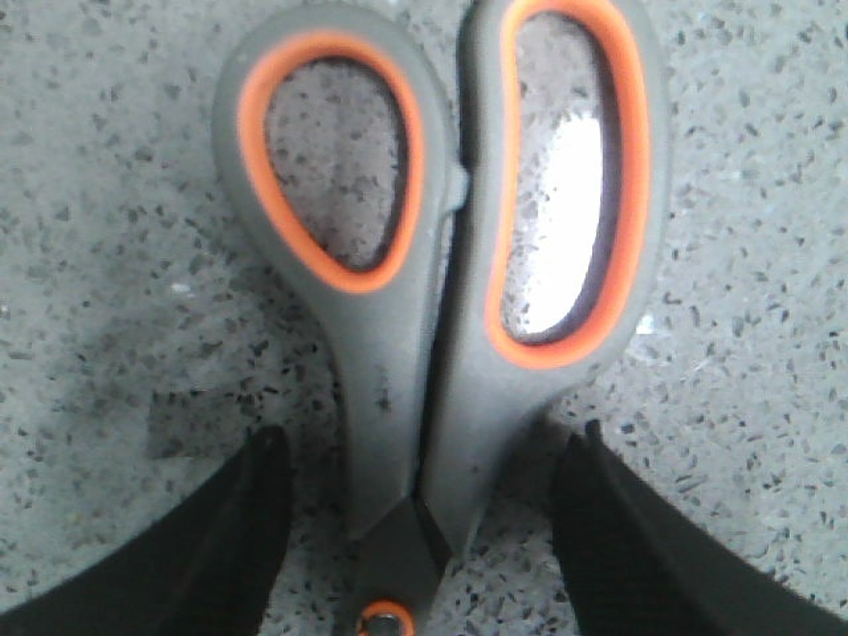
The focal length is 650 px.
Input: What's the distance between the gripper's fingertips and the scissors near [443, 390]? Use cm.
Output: about 1.6cm
